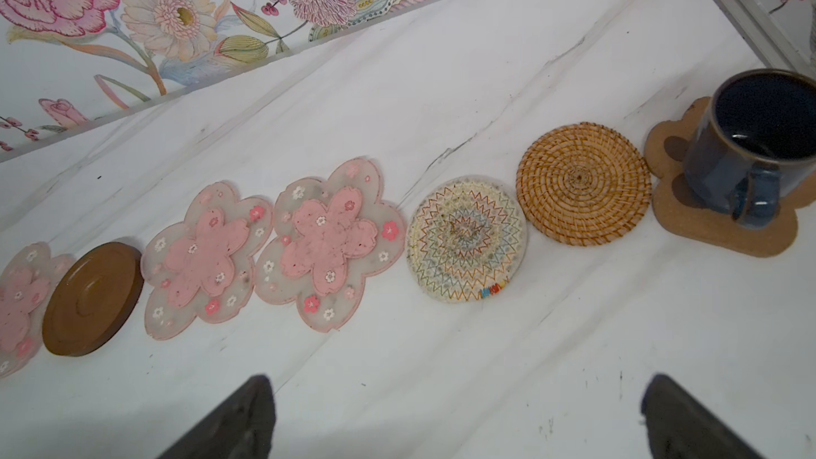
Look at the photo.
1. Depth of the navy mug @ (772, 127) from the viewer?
Roughly 244 mm.
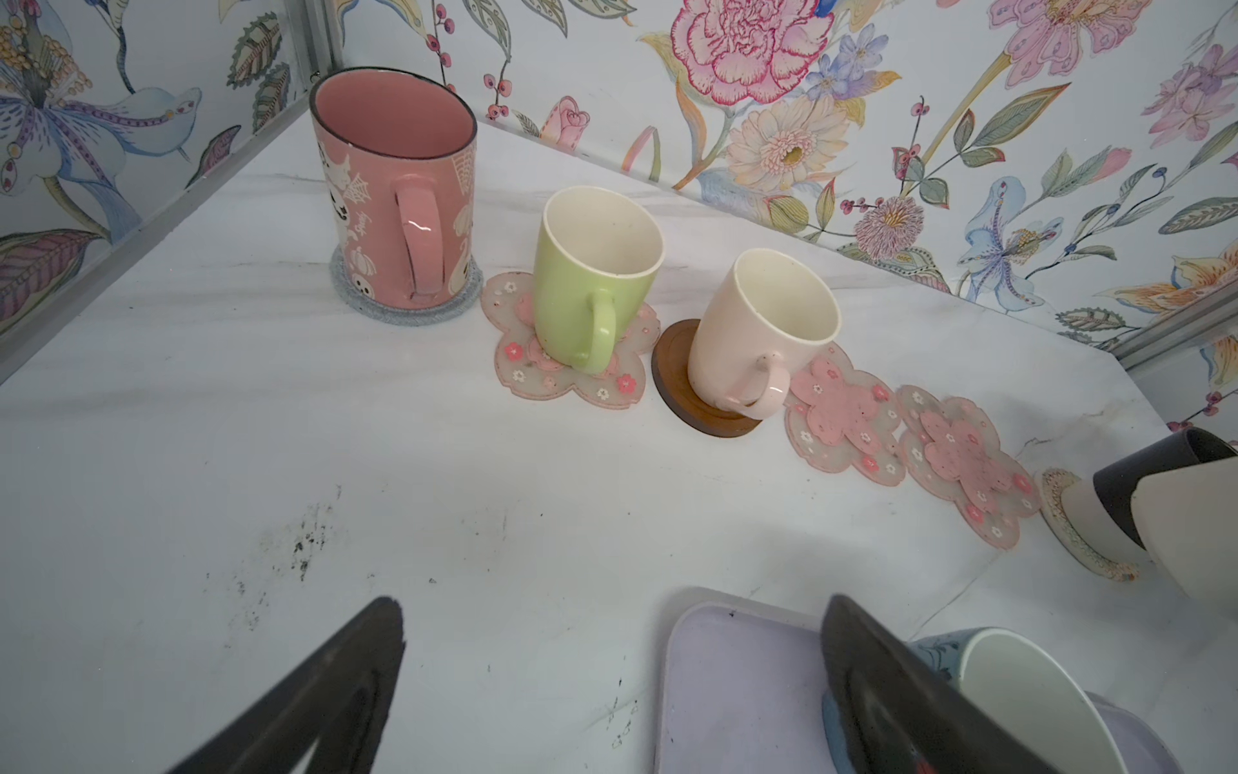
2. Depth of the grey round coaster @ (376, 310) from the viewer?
Roughly 313 mm.
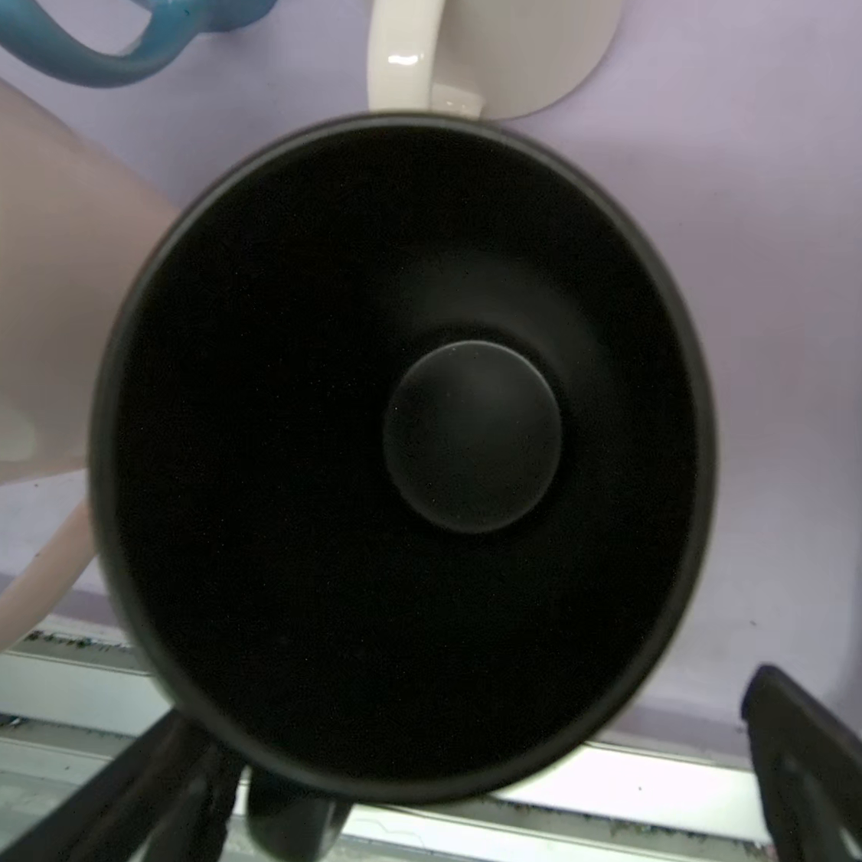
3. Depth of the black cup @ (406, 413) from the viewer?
Roughly 160 mm.
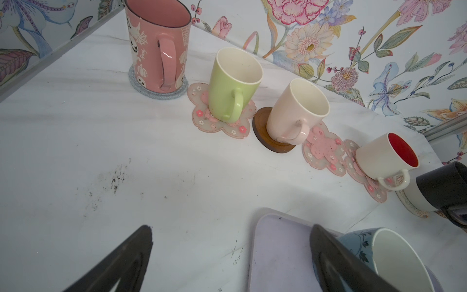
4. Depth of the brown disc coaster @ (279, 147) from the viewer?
Roughly 339 mm.
